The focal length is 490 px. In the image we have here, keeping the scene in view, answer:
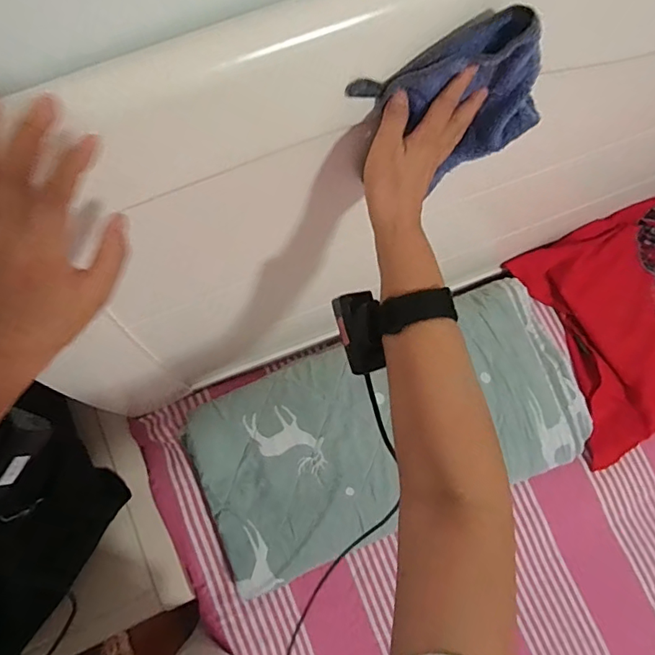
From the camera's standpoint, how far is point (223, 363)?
74.9 cm

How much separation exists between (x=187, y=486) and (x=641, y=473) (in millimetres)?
777

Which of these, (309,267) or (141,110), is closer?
(141,110)

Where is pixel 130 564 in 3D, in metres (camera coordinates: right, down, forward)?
(-0.314, 0.377, 0.788)

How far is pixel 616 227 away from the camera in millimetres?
870

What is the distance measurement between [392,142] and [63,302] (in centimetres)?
26.4

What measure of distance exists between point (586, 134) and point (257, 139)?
16.94 inches

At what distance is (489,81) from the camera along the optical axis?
431 millimetres

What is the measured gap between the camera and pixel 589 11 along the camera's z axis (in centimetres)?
46.1

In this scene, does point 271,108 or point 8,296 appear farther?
point 271,108

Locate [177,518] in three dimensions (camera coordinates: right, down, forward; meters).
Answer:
(-0.238, 0.301, 0.780)

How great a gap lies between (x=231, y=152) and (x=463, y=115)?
0.668 ft

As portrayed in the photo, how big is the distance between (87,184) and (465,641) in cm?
38.4

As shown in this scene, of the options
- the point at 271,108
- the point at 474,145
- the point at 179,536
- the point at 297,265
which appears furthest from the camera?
the point at 179,536

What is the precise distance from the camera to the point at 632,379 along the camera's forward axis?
88.3 cm

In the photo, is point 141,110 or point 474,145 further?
point 474,145

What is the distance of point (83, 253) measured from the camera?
302mm

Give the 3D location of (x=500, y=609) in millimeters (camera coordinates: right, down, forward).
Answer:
(94, 153, 268)

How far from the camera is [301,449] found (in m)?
0.742

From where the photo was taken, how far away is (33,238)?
281mm

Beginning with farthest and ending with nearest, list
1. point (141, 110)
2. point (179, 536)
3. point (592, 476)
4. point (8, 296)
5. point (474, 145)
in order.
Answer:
point (592, 476), point (179, 536), point (474, 145), point (141, 110), point (8, 296)

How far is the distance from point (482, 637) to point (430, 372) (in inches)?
6.29

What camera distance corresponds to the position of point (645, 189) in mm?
856
